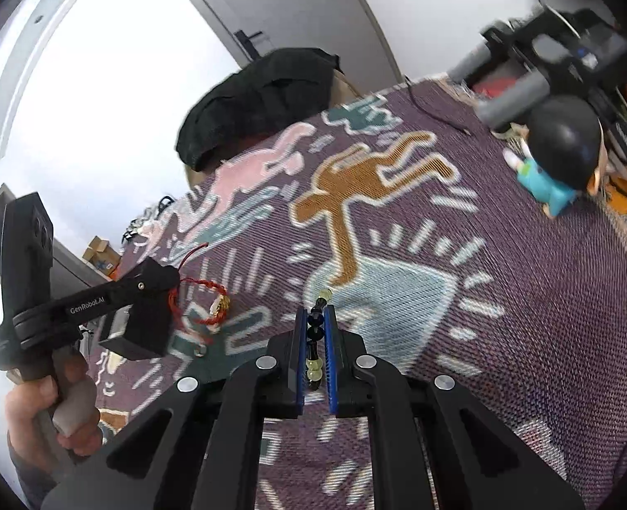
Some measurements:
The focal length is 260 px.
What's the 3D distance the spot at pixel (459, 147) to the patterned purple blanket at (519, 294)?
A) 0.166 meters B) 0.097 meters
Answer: A
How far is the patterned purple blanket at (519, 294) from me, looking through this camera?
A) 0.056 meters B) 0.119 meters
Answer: B
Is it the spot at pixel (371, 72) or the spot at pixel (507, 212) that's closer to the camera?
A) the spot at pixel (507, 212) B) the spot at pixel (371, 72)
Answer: A
